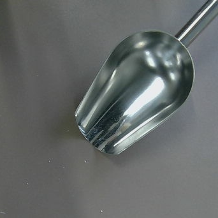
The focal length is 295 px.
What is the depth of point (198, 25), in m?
0.31
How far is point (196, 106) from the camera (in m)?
0.35
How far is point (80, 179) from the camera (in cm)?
35.7
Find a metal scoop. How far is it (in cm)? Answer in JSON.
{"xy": [139, 88], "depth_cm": 32.9}
